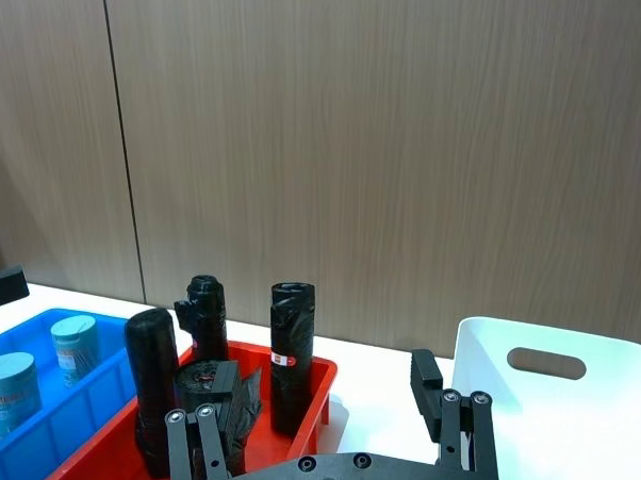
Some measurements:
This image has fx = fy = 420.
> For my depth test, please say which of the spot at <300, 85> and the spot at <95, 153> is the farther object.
The spot at <95, 153>
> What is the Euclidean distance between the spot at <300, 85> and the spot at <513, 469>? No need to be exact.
50cm
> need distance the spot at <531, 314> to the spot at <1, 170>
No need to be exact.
90cm
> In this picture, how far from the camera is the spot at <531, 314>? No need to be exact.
55cm
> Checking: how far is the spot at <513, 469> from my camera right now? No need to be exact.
42cm
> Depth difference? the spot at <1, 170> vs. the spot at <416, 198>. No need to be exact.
19cm
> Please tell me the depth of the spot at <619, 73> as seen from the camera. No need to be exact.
44cm
